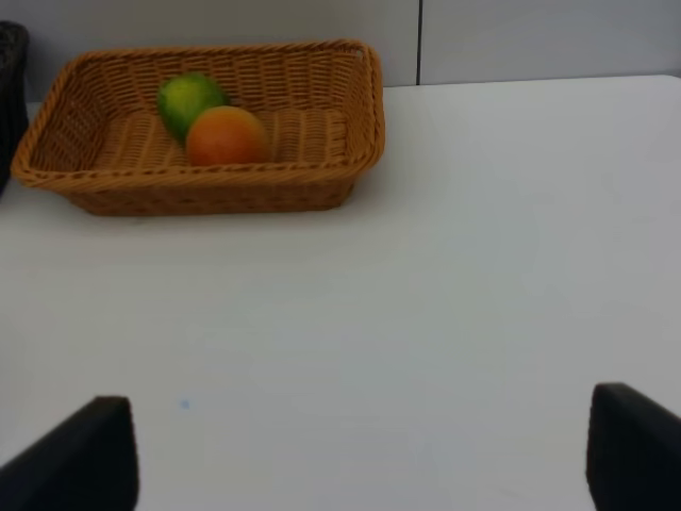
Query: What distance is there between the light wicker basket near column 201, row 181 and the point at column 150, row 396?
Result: 16.1 centimeters
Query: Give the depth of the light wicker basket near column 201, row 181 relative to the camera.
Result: 48.9 centimeters
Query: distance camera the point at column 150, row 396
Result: 43.5 centimeters
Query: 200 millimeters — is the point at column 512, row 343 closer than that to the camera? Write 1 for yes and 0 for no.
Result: 0
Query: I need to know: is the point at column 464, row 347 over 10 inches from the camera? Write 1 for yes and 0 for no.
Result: 1
